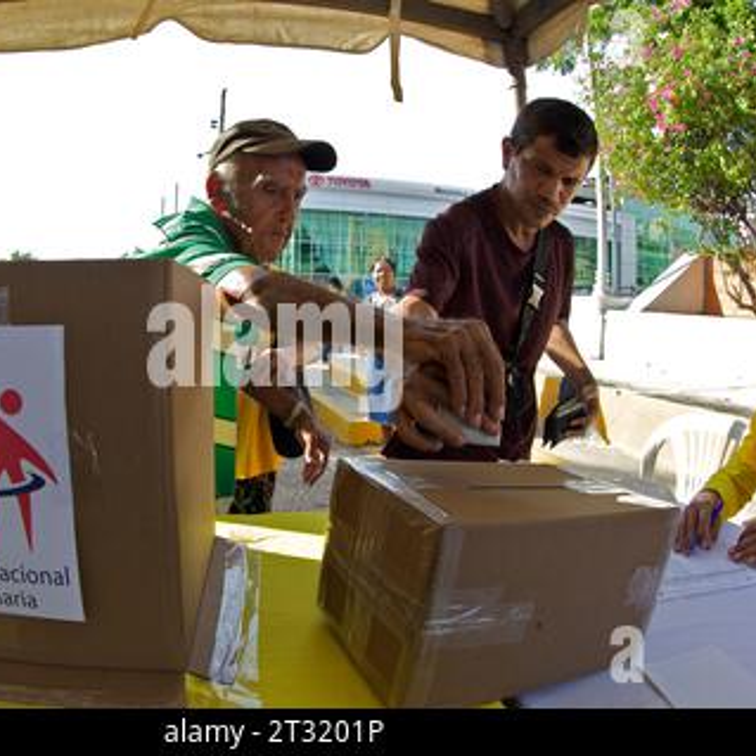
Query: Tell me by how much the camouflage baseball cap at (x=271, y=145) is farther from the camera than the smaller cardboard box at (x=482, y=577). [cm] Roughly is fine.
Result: 88 centimetres
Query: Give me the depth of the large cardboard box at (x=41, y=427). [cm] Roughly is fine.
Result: 100 centimetres
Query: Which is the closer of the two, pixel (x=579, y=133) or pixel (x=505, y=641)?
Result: pixel (x=505, y=641)
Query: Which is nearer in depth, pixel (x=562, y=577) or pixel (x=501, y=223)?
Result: pixel (x=562, y=577)
